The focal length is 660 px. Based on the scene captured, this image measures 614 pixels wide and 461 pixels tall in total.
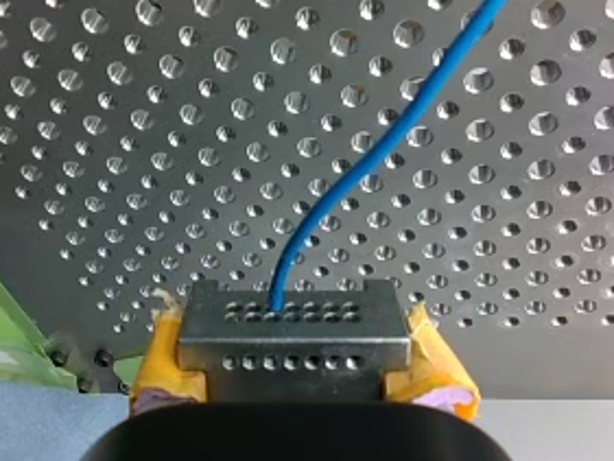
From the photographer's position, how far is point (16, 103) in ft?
0.819

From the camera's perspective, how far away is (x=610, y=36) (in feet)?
0.667

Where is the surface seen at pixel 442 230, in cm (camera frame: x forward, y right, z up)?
(27.3, 5.6, 0.0)

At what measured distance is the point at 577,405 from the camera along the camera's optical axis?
35.7 centimetres

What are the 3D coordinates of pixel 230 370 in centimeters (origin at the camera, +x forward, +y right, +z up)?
(11.5, -1.4, -2.5)

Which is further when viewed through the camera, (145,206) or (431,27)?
(145,206)

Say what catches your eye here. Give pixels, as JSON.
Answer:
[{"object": "blue cable", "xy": [381, 145]}]

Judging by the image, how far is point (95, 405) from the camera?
0.456 m

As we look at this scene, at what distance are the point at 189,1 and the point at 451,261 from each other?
15.2cm

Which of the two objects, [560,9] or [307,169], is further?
[307,169]

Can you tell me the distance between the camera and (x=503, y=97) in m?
0.225

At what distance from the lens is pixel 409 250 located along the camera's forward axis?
0.284m

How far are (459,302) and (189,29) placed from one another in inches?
6.74

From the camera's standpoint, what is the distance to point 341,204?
269 mm

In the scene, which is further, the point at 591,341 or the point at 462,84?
the point at 591,341

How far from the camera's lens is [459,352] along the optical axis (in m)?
0.334

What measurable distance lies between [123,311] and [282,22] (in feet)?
0.639
